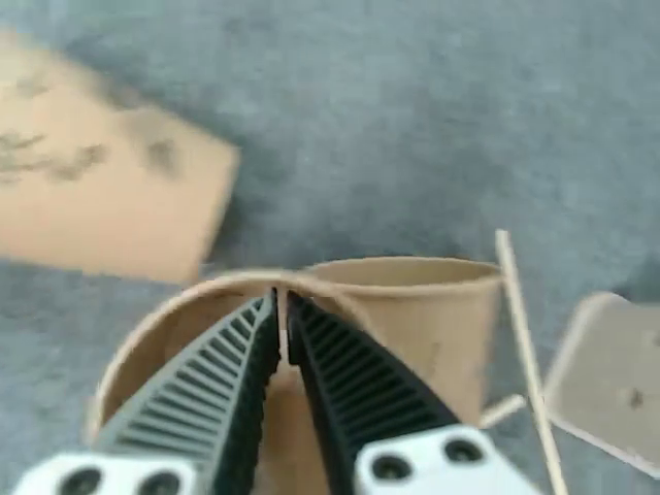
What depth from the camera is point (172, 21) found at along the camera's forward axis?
20.1cm

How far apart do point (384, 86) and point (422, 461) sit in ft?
0.614

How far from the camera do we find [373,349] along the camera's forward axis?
10.8 centimetres

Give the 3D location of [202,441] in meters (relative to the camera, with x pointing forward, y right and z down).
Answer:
(0.083, -0.023, 0.034)

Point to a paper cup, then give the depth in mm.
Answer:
[413,309], 151 mm

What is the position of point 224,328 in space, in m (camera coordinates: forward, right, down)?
(0.117, -0.027, 0.020)

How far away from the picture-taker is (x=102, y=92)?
145 millimetres

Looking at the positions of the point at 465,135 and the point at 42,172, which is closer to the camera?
the point at 42,172

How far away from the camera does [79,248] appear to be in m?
0.149

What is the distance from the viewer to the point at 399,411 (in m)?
0.090

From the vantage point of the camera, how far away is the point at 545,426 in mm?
228

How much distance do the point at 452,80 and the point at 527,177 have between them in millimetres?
62

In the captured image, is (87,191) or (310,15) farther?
(310,15)

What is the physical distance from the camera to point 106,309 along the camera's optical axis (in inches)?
7.79

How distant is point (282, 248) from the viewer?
212 millimetres

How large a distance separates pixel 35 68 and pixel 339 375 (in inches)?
4.84

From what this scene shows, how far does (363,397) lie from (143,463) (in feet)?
0.136
